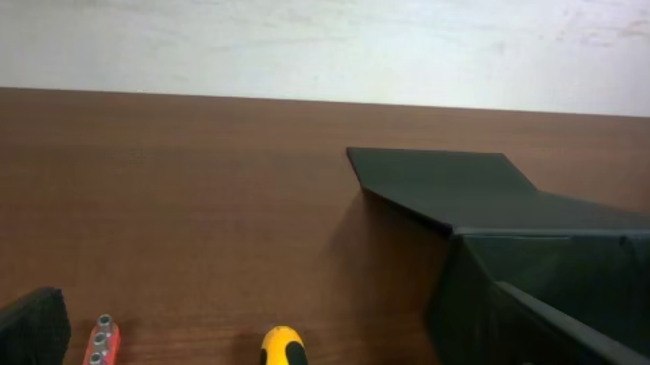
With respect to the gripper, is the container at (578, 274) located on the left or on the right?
right
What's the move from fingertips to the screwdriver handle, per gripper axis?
right 4 mm, then down 136 mm, then forward 93 mm
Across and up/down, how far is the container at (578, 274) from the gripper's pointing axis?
right 208 mm, then down 134 mm
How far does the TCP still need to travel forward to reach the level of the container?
161 mm
